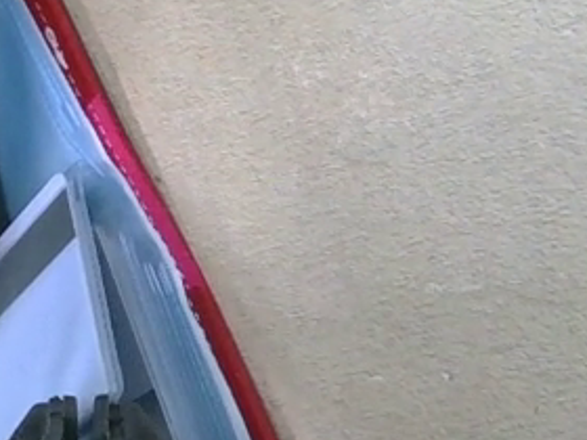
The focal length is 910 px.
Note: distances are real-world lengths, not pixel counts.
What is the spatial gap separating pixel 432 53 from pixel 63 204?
0.072 m

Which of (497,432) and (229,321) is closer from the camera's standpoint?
(497,432)

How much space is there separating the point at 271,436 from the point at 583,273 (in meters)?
0.062

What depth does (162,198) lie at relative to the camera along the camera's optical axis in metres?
0.180

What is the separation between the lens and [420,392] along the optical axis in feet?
0.520

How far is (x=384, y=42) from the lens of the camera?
0.515 feet

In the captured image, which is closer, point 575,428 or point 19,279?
point 575,428

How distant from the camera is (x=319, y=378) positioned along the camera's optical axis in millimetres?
167

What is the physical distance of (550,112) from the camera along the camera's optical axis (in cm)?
14.6

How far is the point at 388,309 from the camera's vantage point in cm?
16.0

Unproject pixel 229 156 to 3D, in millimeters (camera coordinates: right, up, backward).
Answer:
(-13, 12, -173)

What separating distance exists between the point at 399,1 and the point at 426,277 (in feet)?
0.149

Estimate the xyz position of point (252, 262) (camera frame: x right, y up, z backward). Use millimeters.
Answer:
(-8, -8, -172)

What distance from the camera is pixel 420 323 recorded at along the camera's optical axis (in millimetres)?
158

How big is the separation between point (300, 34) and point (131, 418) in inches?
2.96

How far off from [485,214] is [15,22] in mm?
102

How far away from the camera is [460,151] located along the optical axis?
6.01 inches

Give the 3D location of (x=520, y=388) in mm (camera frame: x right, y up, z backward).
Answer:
(34, -26, -151)

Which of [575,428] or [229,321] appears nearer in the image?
[575,428]

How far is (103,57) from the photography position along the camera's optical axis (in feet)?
0.608
